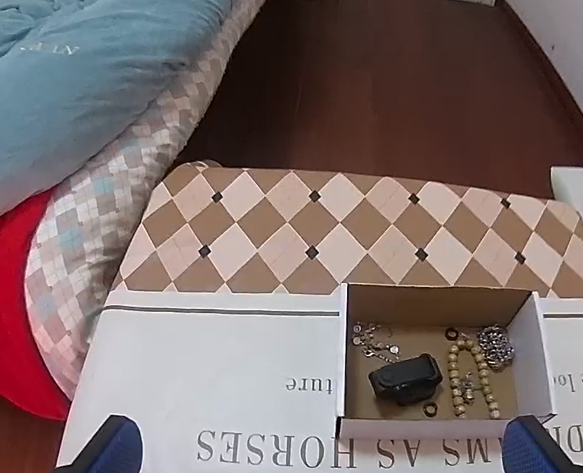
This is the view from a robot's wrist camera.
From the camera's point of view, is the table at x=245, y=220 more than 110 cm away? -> no
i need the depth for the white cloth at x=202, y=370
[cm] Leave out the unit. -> 40.9
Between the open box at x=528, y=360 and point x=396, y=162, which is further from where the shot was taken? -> point x=396, y=162
